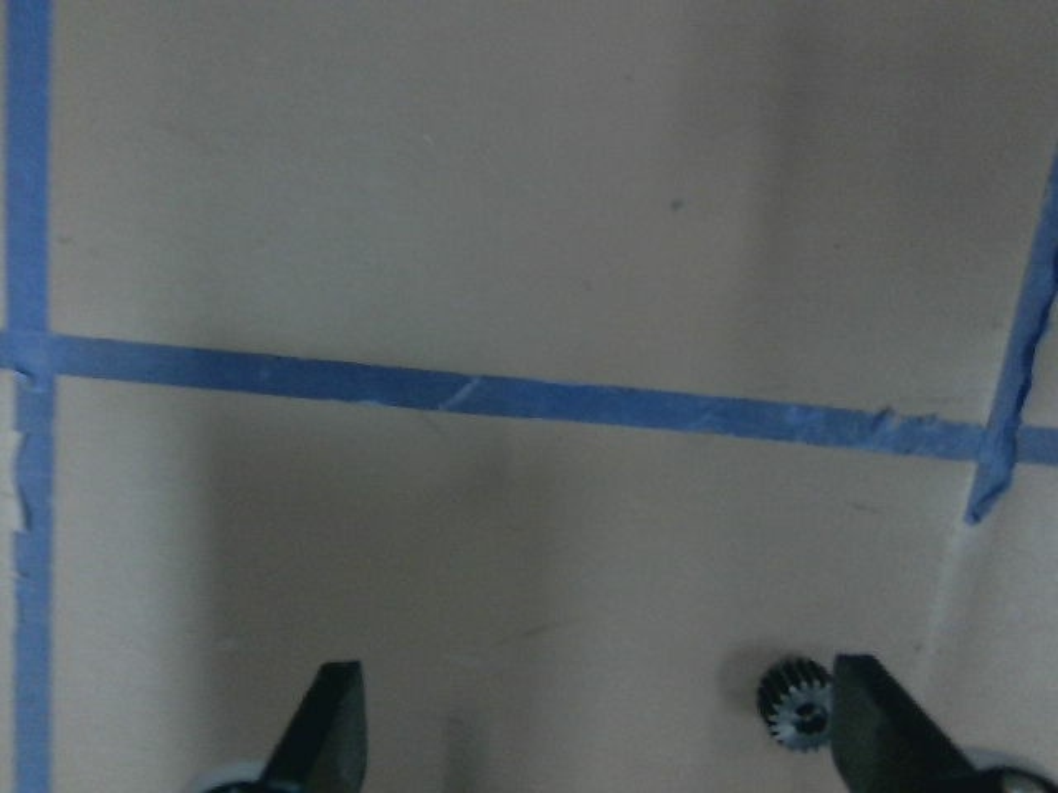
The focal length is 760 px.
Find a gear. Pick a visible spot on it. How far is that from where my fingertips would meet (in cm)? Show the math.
Where the fingertips would meet: at (592, 673), depth ~ 16.0 cm
Gear: at (797, 707), depth ~ 20.1 cm
Forward = object depth - fingertip depth = 20.1 - 16.0 = 4.1 cm
Right of the fingertips ~ 5.7 cm
Down from the fingertips ~ 2.4 cm
Straight-line distance = sqrt(forward**2 + right**2 + down**2) = sqrt(4.1**2 + 5.7**2 + 2.4**2) = 7.4 cm
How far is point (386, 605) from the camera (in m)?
0.20
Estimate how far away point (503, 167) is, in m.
0.17
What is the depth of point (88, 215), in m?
0.17
